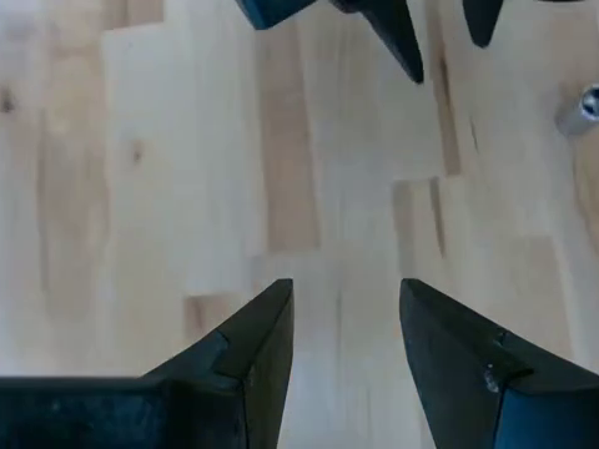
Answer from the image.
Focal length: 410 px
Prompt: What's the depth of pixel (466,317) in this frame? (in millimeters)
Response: Approximately 79 mm.

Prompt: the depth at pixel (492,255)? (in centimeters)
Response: I'd say 22.6 cm.

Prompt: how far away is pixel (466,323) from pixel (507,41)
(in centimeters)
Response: Just about 22.6 cm.

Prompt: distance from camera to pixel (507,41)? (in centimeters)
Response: Its depth is about 23.7 cm.

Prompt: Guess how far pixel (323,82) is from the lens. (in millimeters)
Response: It's 250 mm away.

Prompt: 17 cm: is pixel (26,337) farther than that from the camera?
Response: yes

